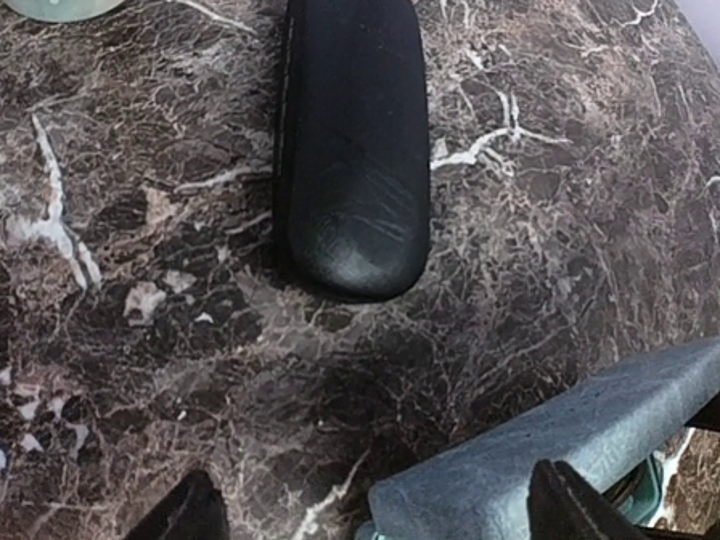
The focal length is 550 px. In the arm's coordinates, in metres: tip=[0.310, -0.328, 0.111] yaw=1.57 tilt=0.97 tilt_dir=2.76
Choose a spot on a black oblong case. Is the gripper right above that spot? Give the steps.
Black oblong case: at (351, 148)
Where the gripper would land: (244, 474)
Error right in the picture ≈ 0.022 m
Error up in the picture ≈ 0.112 m
Picture right, in the arm's axes = (cos(yaw), sin(yaw)) = (cos(1.57), sin(1.57)) = (0.001, 1.000)
Picture up, in the arm's axes = (-sin(yaw), cos(yaw)) = (-1.000, 0.001)
Move = error right * picture right + error up * picture up = 0.022 * (0.001, 1.000) + 0.112 * (-1.000, 0.001) = (-0.112, 0.022) m
New position = tip + move = (0.310, -0.328) + (-0.112, 0.022) = (0.198, -0.306) m
Distance to move = sqrt((-0.112)^2 + 0.022^2) = 0.114 m
Lined up (within 0.02 m)? 0.114 >= 0.02, so no
